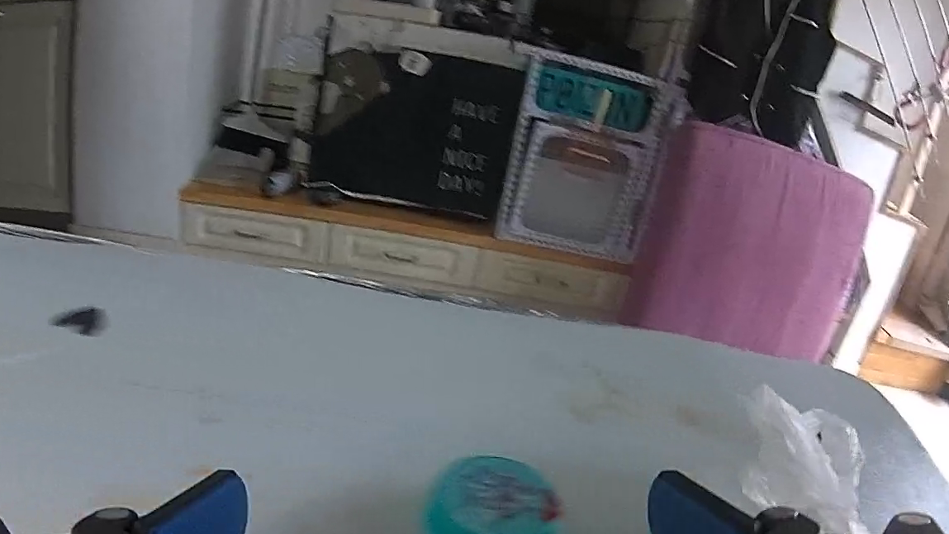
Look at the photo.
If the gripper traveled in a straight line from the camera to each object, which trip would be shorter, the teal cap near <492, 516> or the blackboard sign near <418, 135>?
the teal cap
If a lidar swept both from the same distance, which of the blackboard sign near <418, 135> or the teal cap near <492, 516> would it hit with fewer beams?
the teal cap
